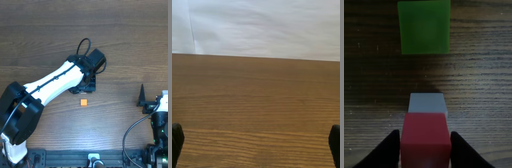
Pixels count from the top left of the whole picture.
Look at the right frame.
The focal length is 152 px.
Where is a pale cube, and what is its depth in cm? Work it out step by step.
Position in the image: (426, 102)
Opposite edges: (409, 101), (446, 106)
Size in the image = √((446 − 409)² + (106 − 101)²) = 37 px
Actual size ≈ 2.6 cm
Depth = focal length × actual size / size in the image = 152 × 2.6 / 37 = 10.7 cm
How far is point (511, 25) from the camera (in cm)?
10.1
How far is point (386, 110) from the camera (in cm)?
12.6
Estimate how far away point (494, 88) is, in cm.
12.0
